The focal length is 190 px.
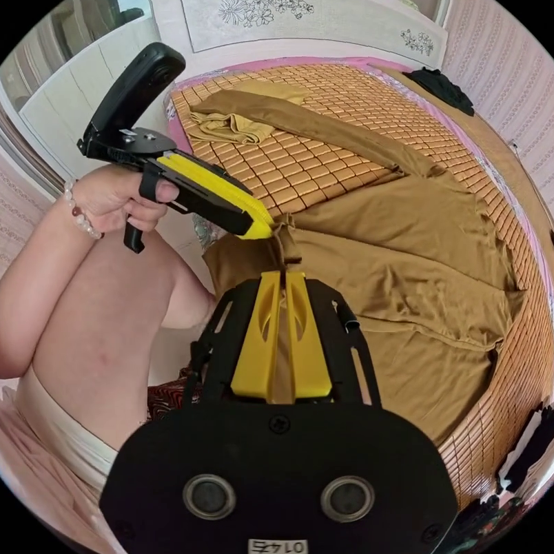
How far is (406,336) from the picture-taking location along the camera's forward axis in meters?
0.237

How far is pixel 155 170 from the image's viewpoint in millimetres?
113

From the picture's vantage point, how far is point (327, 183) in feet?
1.013

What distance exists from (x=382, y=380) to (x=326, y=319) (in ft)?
0.715

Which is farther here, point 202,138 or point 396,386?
point 202,138

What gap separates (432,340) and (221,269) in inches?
13.51

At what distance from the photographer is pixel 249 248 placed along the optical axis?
273 millimetres

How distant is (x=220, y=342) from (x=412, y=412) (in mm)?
307

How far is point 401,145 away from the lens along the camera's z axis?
0.349 m

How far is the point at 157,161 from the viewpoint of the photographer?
11.5cm

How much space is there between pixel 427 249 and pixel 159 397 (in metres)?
0.598

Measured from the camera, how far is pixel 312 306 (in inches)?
3.61

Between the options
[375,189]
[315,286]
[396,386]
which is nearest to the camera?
[315,286]

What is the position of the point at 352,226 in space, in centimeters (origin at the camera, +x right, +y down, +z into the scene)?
(11.9, -8.0, 28.5)

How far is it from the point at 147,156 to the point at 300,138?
0.337m

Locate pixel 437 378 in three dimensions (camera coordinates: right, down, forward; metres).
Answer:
(0.250, 0.161, 0.213)

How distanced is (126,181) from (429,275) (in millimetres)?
409

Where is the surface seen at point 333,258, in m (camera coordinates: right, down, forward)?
(0.081, -0.026, 0.271)

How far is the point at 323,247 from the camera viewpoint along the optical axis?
0.902ft

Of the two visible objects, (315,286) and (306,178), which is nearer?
(315,286)

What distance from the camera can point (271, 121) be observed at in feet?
1.103

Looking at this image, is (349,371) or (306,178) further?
(306,178)

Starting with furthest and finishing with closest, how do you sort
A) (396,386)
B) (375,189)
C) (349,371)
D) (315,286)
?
(375,189), (396,386), (315,286), (349,371)
